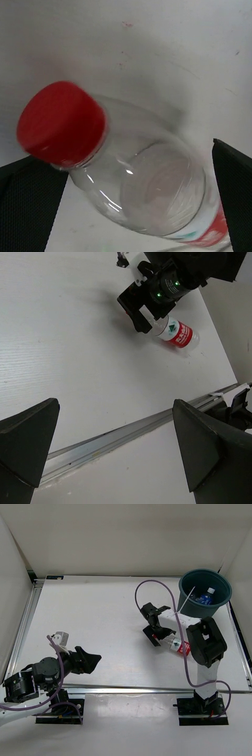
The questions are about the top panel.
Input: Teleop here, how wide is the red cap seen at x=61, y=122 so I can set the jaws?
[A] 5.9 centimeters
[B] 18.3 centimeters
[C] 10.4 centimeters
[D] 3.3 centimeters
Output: [D] 3.3 centimeters
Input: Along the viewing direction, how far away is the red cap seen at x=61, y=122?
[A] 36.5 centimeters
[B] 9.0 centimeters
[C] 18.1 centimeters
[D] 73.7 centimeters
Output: [B] 9.0 centimeters
